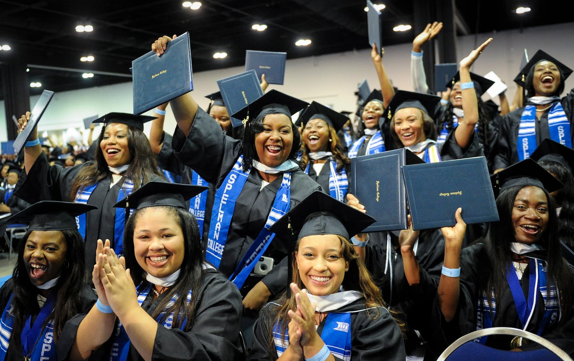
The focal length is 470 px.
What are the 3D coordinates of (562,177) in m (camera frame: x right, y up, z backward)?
(1.82, 0.02, -3.13)

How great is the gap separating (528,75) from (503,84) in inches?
87.6

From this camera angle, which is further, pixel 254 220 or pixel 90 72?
pixel 90 72

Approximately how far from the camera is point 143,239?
2180 millimetres

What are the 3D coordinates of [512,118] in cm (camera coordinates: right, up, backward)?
(222, 61, -468)

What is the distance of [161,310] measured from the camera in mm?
2090

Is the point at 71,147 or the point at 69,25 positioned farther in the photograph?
the point at 71,147

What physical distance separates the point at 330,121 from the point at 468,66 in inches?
56.9

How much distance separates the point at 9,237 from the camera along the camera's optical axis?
8.44 m

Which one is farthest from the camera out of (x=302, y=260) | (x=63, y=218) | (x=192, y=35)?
(x=192, y=35)

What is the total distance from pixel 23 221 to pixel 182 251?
1.06 metres

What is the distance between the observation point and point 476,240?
285 cm

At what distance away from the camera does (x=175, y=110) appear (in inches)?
107

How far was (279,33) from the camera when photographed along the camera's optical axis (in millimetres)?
11320

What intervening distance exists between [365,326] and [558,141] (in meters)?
3.19

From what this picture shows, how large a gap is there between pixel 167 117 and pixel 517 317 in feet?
50.2

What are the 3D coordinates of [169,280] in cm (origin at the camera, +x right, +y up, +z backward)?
(-54, -46, -219)

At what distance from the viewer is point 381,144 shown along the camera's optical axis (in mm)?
4488

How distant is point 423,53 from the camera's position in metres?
8.42

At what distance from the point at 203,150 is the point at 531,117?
330cm

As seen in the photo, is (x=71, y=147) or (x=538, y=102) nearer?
(x=538, y=102)

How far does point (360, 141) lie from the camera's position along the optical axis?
17.3 ft

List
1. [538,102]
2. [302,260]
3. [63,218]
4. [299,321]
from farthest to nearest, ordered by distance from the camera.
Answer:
[538,102], [63,218], [302,260], [299,321]
